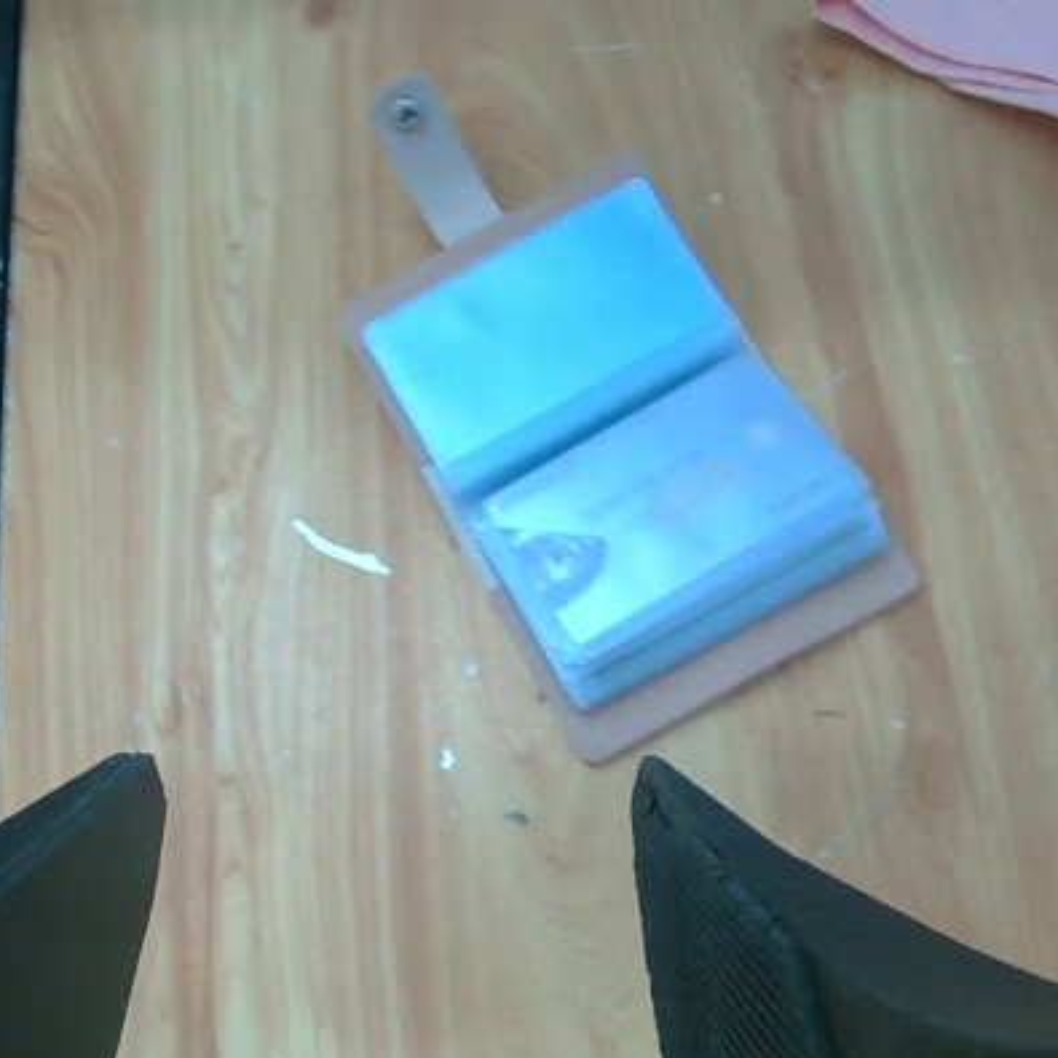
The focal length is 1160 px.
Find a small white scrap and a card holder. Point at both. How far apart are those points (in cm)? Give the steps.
Small white scrap: at (357, 561), depth ≈ 34.2 cm
Card holder: at (654, 502), depth ≈ 31.4 cm
Offset across the image ≈ 8.4 cm
Depth offset = 34.2 - 31.4 = 2.8 cm
Straight-line distance = sqrt(offset across the image^2 + depth offset^2) = sqrt(8.4^2 + 2.8^2) = 8.9 cm
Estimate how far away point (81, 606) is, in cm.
35.2
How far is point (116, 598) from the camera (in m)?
0.35
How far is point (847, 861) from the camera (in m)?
0.29
